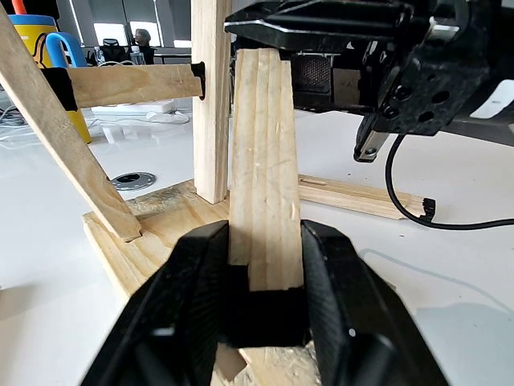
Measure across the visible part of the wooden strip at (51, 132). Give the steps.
Physical size ≈ 2.0 cm
Edge pixels: (41, 139), (70, 121)
Size in pixels = √((70 - 41)² + (139 - 121)²) = 34 px
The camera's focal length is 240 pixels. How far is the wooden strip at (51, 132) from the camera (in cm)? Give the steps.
Distance from the camera = focal length · physical size / size in pixels = 240 · 2.0 / 34 = 14.1 cm
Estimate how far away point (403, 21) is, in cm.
9.5
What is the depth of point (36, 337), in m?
0.157
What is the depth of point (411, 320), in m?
0.053
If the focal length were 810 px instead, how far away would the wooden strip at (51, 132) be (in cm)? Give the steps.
Distance from the camera = focal length · physical size / size in pixels = 810 · 2.0 / 34 = 47.6 cm
